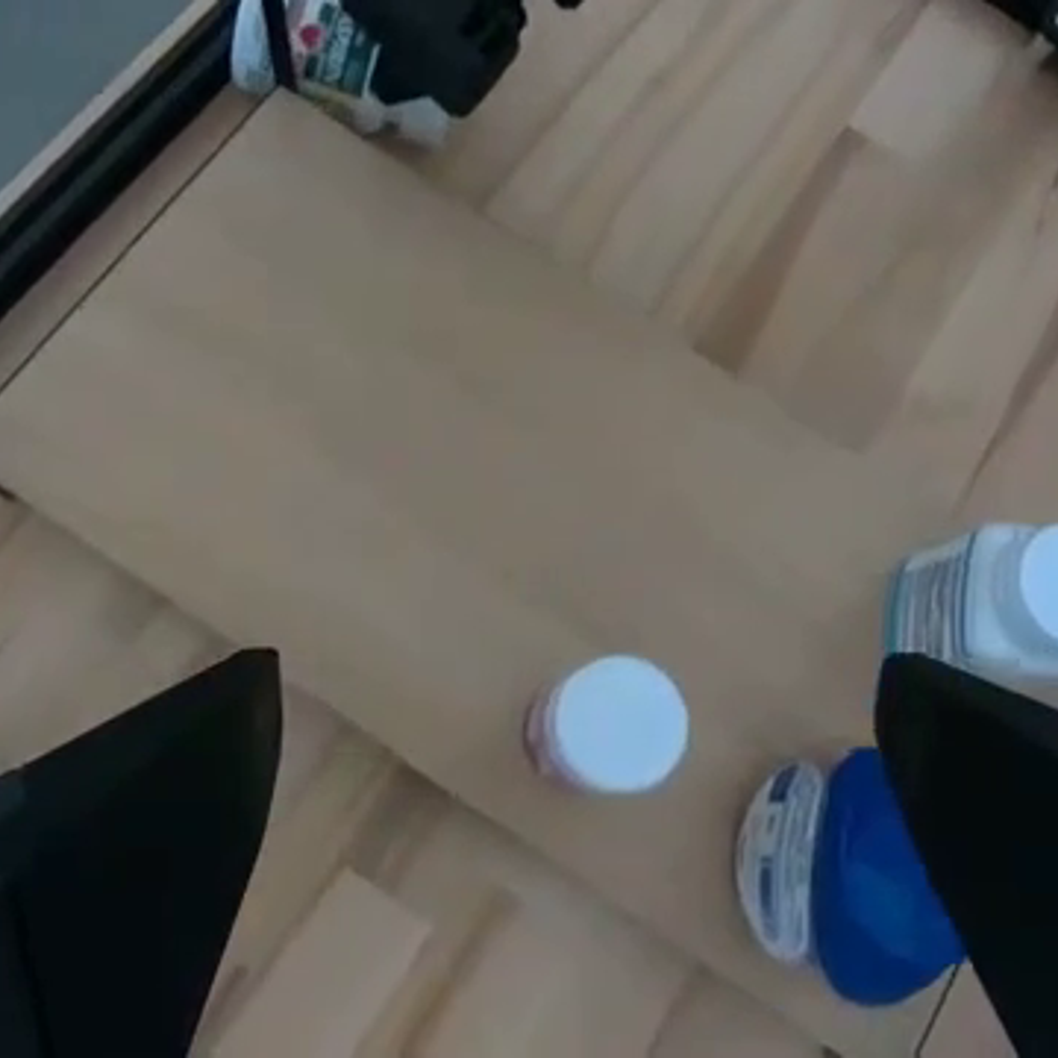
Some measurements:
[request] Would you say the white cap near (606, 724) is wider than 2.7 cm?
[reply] Yes
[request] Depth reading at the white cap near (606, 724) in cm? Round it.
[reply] 27 cm
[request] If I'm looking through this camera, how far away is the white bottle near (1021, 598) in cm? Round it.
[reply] 29 cm
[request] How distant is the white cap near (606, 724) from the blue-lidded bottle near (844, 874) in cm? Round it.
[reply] 7 cm
